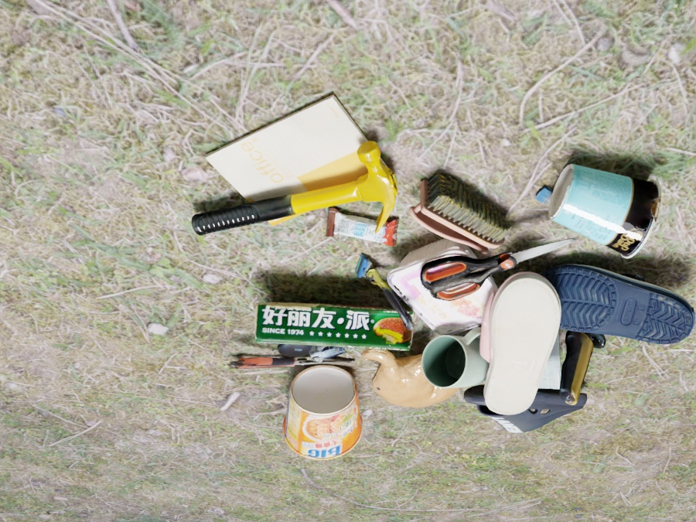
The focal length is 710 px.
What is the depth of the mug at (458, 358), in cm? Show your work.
Edges: (421, 363), (488, 363)
True span across the line of sight ≈ 10.8 cm
Span in pixels = 488 − 421 = 67 px
Distance from the camera = focal length × true span / span in pixels = 710 × 10.8 / 67 = 114.4 cm
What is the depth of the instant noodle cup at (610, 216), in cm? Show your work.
Edges: (556, 179), (652, 227)
True span across the line of sight ≈ 14.2 cm
Span in pixels = √((652 − 556)² + (227 − 179)²) = 107 px
Distance from the camera = focal length × true span / span in pixels = 710 × 14.2 / 107 = 94.2 cm
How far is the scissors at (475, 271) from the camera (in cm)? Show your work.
Edges: (420, 271), (574, 240)
True span across the line of sight ≈ 21.8 cm
Span in pixels = √((574 − 420)² + (271 − 240)²) = 157 px
Distance from the camera = focal length × true span / span in pixels = 710 × 21.8 / 157 = 98.6 cm
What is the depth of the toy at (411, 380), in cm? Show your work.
Edges: (372, 379), (456, 391)
True span across the line of sight ≈ 14.7 cm
Span in pixels = √((456 − 372)² + (391 − 379)²) = 85 px
Distance from the camera = focal length × true span / span in pixels = 710 × 14.7 / 85 = 122.8 cm
